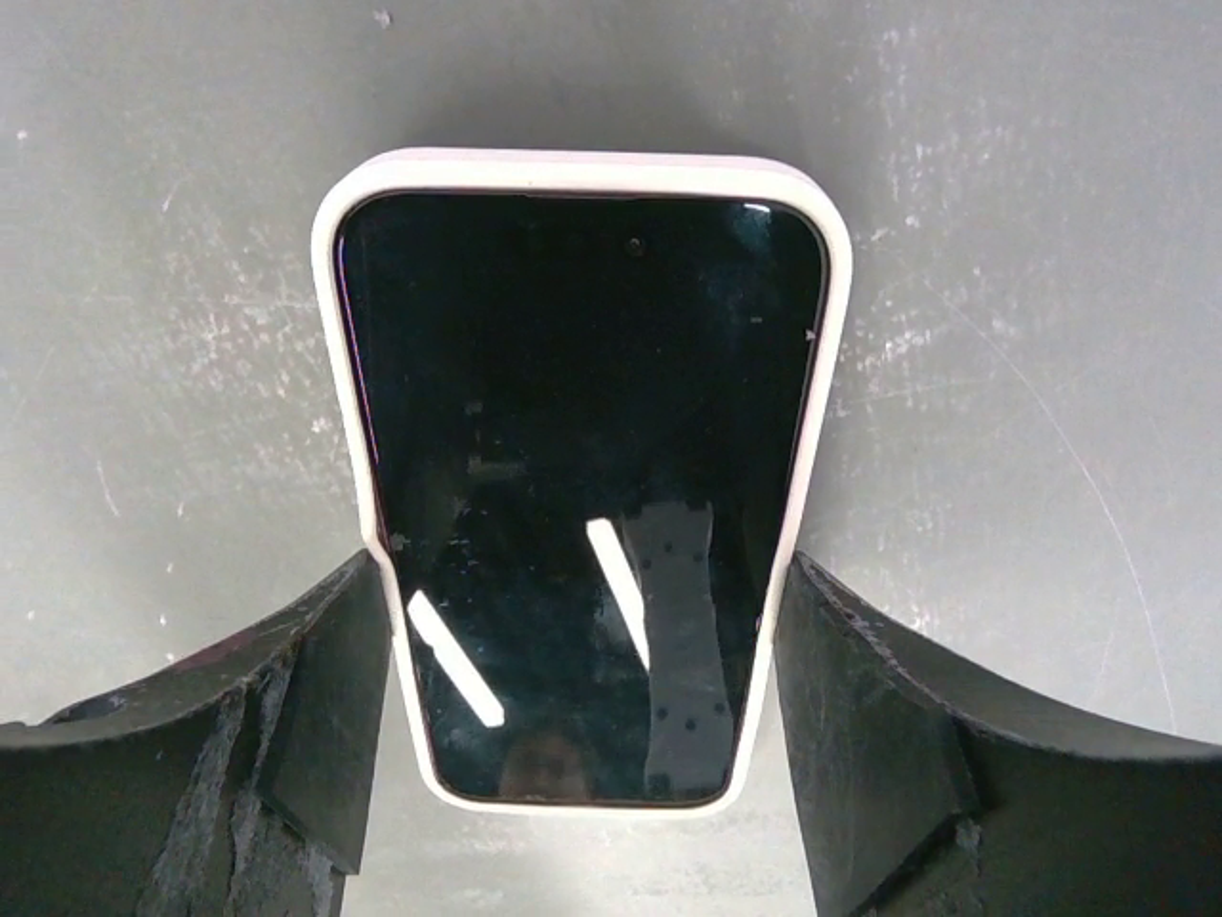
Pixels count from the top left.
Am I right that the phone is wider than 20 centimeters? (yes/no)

No.

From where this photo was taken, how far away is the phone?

11.0 centimeters.

